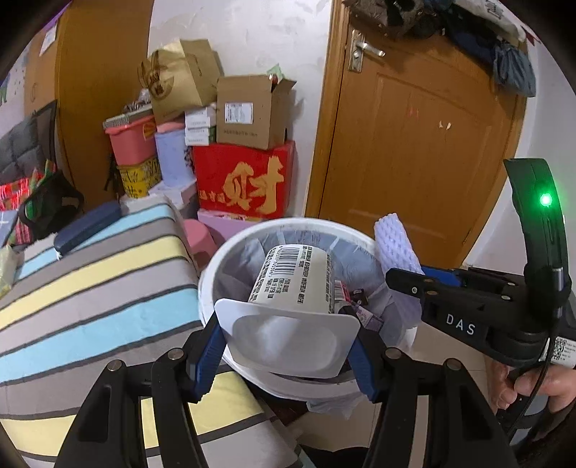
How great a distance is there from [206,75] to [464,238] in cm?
132.1

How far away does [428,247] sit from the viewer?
924 mm

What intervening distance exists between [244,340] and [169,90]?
0.856 meters

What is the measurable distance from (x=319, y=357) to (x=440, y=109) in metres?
0.909

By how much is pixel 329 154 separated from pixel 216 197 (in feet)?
1.632

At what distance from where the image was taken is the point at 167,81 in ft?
1.708

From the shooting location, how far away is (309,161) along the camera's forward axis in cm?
86.3

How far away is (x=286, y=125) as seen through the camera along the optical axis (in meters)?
0.784

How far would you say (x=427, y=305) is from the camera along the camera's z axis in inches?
4.08

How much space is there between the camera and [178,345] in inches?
6.57

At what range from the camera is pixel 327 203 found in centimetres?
93.6

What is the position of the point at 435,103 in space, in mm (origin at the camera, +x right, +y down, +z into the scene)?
(546, -542, 523)

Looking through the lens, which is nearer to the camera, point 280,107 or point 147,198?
point 147,198

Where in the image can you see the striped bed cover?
(90, 288)

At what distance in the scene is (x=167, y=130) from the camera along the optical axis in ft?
2.321

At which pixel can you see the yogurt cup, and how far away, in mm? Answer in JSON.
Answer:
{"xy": [293, 284], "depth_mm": 105}

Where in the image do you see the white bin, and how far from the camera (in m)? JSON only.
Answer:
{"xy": [216, 266], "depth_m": 0.229}

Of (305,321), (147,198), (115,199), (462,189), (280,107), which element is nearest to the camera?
(305,321)

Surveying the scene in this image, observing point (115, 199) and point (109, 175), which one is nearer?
point (109, 175)

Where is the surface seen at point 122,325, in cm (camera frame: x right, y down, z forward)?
(-16.3, 7.3, 16.9)
